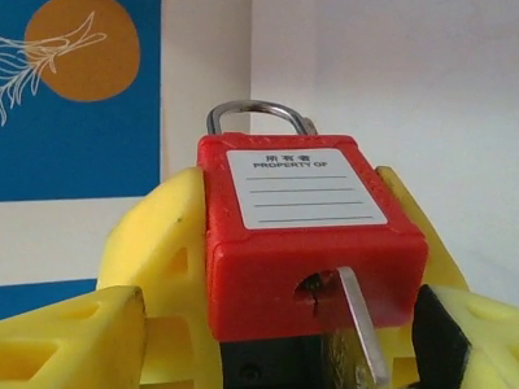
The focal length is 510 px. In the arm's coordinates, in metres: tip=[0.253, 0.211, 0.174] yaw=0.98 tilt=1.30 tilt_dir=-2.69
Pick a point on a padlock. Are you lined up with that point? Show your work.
Padlock: at (299, 209)
Spot straight below the gripper: (282, 310)
Error right in the image ~ 0.002 m
Error up in the image ~ 0.018 m
Image right, in the arm's axes = (cos(yaw), sin(yaw)) = (cos(0.98), sin(0.98)) = (0.557, 0.830)
Image up, in the arm's axes = (-sin(yaw), cos(yaw)) = (-0.830, 0.557)
Move = error right * image right + error up * image up = 0.002 * (0.557, 0.830) + 0.018 * (-0.830, 0.557) = (-0.014, 0.012) m
Target = tip + move = (0.253, 0.211) + (-0.014, 0.012) = (0.239, 0.223) m
Distance to move = sqrt((-0.014)**2 + 0.012**2) = 0.018 m
Lined up (within 0.02 m)? 0.018 < 0.02, so yes
